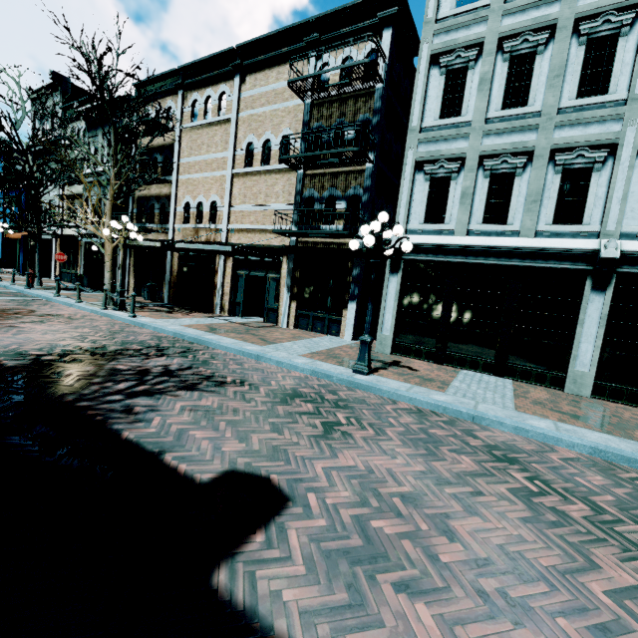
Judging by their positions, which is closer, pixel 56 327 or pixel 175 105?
pixel 56 327

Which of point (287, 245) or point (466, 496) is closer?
point (466, 496)

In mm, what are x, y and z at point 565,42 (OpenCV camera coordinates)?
(5988, -6714, 7742)

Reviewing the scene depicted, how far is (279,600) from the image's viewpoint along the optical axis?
208cm

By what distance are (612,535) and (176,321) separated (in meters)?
12.0

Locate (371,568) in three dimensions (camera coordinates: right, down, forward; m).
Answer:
(0.39, 1.88, 2.40)

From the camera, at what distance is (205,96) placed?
15.6m

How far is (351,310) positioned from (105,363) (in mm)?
7819

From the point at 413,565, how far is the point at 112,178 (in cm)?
1473

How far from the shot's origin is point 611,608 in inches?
90.6

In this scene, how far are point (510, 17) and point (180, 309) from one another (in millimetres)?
15614

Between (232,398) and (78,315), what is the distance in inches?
369

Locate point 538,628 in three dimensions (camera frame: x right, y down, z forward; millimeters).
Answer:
(1445, 2035, 2098)

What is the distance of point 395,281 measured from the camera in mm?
10094

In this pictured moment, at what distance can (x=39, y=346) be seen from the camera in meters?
7.06

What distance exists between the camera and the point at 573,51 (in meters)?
7.82

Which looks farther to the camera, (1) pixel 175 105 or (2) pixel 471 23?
(1) pixel 175 105

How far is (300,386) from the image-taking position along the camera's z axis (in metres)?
6.45

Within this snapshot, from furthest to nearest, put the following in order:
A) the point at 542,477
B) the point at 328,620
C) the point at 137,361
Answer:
the point at 137,361
the point at 542,477
the point at 328,620

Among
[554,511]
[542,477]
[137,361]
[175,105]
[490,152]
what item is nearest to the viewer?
[554,511]

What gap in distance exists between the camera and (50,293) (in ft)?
50.8

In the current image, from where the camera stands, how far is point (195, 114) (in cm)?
1623

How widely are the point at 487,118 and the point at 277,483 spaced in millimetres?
10339
